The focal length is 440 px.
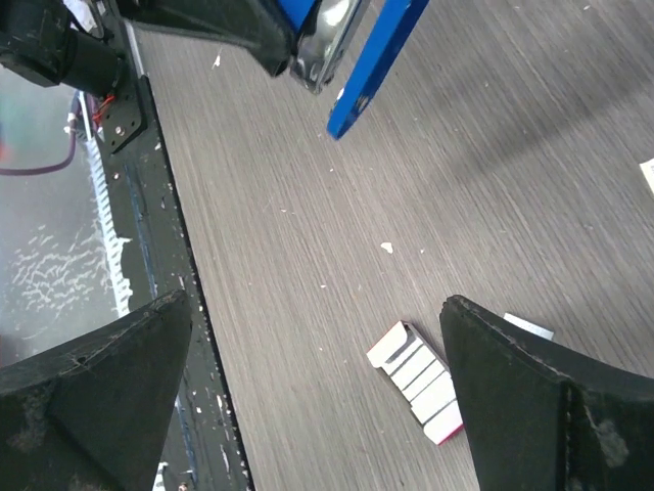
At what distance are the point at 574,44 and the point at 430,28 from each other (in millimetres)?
102

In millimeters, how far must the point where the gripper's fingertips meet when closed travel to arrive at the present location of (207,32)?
128

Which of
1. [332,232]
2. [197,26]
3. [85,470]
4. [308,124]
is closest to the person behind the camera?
[85,470]

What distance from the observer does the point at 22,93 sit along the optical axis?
27.47 inches

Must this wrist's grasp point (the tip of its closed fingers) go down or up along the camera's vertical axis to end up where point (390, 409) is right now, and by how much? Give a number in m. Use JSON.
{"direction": "down", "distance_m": 0.097}

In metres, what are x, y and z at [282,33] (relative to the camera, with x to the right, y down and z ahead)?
(-0.018, -0.084, 0.175)

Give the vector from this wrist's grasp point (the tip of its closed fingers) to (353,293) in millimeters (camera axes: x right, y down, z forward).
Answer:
(24, 17, 191)

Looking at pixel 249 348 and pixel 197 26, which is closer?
pixel 197 26

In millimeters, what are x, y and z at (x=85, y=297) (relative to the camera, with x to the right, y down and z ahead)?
(-294, 63, 531)

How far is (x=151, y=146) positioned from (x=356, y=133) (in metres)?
0.265

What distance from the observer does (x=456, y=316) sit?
13.4 centimetres

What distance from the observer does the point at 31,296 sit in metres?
0.604

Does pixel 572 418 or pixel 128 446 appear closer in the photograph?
pixel 572 418

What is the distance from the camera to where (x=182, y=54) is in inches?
19.26

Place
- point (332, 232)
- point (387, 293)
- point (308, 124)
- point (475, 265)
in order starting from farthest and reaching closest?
point (308, 124) → point (332, 232) → point (387, 293) → point (475, 265)

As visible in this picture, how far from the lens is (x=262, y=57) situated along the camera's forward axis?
0.189 meters

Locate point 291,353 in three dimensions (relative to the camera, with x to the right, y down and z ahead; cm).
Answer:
(-2.9, 8.9, 36.4)

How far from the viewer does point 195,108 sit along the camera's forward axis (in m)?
0.467

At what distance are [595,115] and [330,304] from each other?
21.9 cm

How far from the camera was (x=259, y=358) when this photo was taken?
382 mm

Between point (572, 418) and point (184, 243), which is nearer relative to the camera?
point (572, 418)

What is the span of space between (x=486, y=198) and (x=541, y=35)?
11.1 centimetres

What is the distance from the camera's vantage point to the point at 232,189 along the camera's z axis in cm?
42.3

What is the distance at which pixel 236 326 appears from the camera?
40.1cm

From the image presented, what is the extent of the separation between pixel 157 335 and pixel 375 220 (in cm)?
23.8

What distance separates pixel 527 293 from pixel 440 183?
0.094 metres

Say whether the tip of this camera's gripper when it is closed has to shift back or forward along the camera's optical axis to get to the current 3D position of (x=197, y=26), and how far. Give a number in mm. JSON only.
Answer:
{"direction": "forward", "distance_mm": 41}
